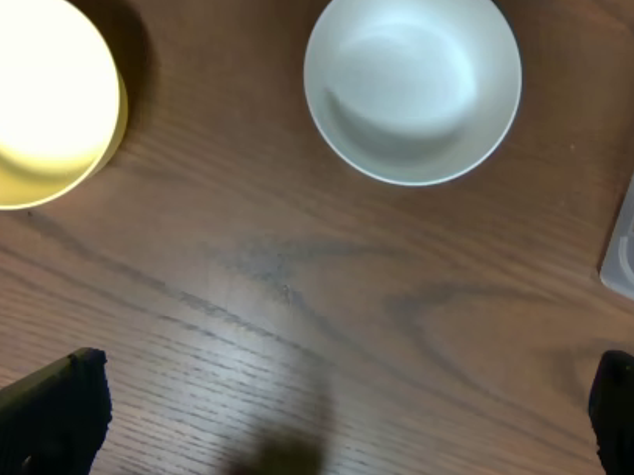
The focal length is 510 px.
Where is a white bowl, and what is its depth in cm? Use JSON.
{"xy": [413, 80], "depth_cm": 31.9}
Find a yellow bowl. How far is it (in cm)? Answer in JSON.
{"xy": [5, 91], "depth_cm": 30.4}
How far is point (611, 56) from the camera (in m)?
0.33
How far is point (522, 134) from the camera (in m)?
0.33
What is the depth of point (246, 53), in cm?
31.5
